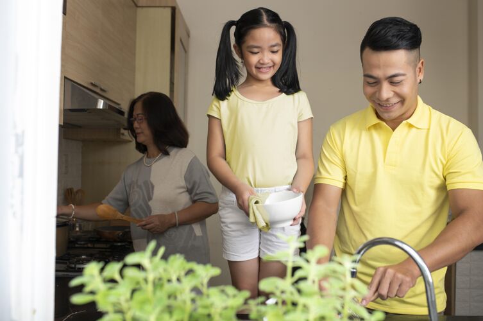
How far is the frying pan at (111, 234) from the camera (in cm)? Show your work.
Edges: (96, 233), (130, 233)
True size ≈ 20.1 cm
Size in the image = 130 − 96 = 34 px
Focal length ≈ 460 px
Distance = focal length × true size / size in the image = 460 × 20.1 / 34 = 271.9 cm
